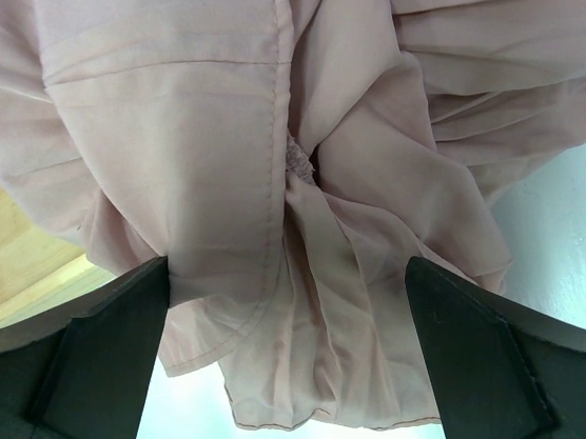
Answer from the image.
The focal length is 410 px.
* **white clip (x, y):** not in the image
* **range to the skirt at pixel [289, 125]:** 148 mm
